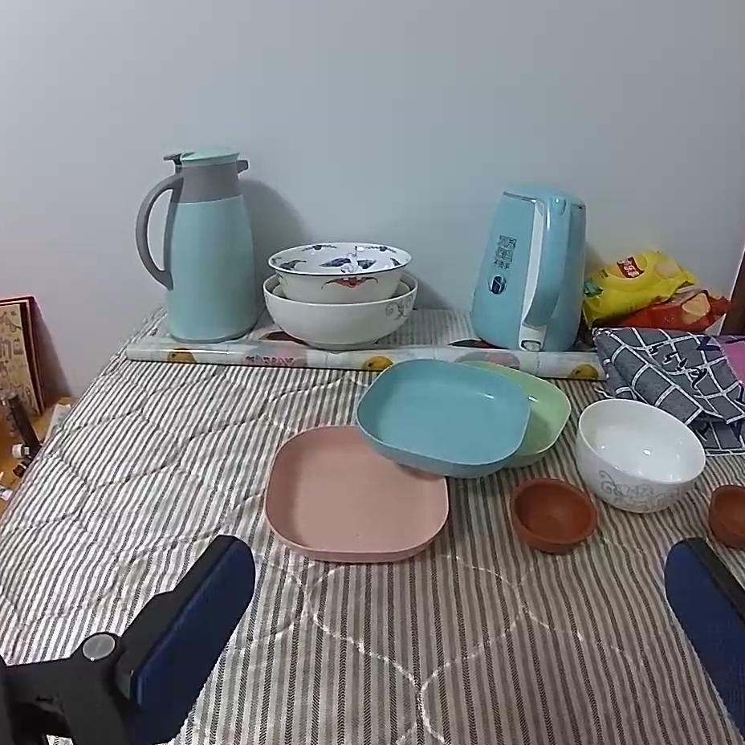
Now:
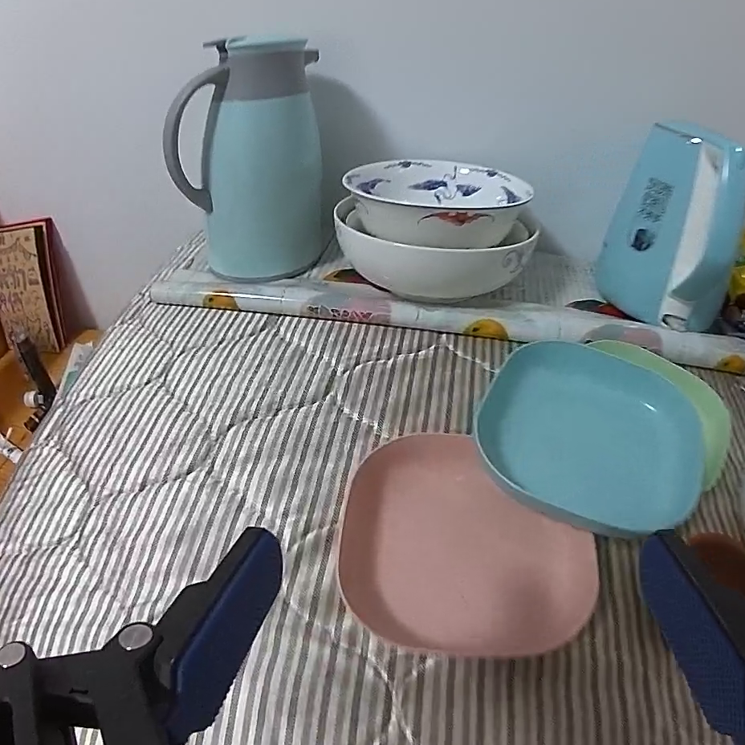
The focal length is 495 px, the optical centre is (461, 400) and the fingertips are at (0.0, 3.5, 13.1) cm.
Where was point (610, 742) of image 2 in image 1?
[470, 624]
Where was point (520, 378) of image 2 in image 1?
[394, 386]
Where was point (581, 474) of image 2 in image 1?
[436, 439]
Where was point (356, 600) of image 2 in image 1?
[278, 530]
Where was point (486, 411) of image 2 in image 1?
[365, 404]
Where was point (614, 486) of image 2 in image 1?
[460, 443]
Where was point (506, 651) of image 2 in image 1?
[383, 555]
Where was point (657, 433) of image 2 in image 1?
[494, 410]
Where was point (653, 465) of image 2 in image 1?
[490, 429]
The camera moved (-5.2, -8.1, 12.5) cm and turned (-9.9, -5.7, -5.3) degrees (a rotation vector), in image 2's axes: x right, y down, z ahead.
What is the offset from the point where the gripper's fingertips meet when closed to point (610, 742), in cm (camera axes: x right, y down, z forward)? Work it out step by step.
Match in image 1: (470, 624)
Lens distortion: too large to triangulate
Estimated depth ≈ 20.7 cm
Right of the camera ≈ 7.9 cm
Down from the camera ≈ 18.1 cm
From the fingertips = (right, down, depth) - fingertips = (7.9, 18.1, 20.7) - (0.0, 3.5, 13.1) = (7.9, 14.6, 7.6) cm
Is that point where the fingertips would close? no
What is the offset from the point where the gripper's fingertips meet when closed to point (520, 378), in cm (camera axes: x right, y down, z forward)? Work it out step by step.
Match in image 1: (394, 386)
Lens distortion: small
Without the rotation = (394, 386) rotated by (9.9, 5.7, 5.3) degrees = (448, 296)
Shift in y = 296 - 378 = -82 px
Pixels from centre = 296 - 400 = -104 px
Depth = (focal length × move down - pixels from centre × move ahead) / shift = (495 × (-8.1) - (-104) × 12.5) / (-82) = (-4009.5 - (-1300)) / (-82) = -2709.5 / (-82) = 33.0 cm
Right of the camera = (x - centre x) × depth / focal length = (520 - 461) × 33.0 / 495 = 3.9 cm
Down from the camera = (y - centre y) × depth / focal length = (378 - 400) × 33.0 / 495 = -1.5 cm
From the fingertips = (right, down, depth) - fingertips = (3.9, -1.5, 33.0) - (0.0, 3.5, 13.1) = (3.9, -5.0, 19.9) cm
Is that point where the fingertips would close? no
